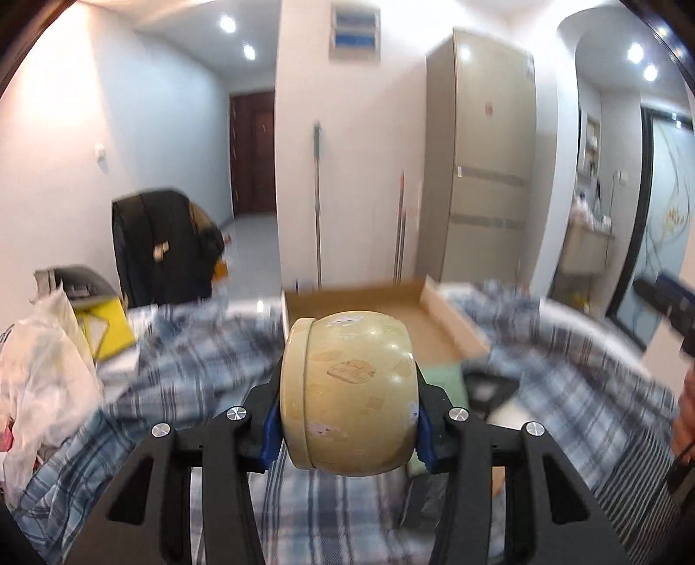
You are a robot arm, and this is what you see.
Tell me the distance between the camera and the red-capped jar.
I can't answer that: there isn't a red-capped jar in the photo.
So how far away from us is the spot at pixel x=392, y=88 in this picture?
In this image, the depth of the spot at pixel x=392, y=88 is roughly 1278 millimeters.
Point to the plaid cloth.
x=208, y=347
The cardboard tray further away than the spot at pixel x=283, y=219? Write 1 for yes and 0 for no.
0
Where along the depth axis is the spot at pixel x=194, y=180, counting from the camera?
The spot at pixel x=194, y=180 appears at a camera distance of 2590 millimeters.
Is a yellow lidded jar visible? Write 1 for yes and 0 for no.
1
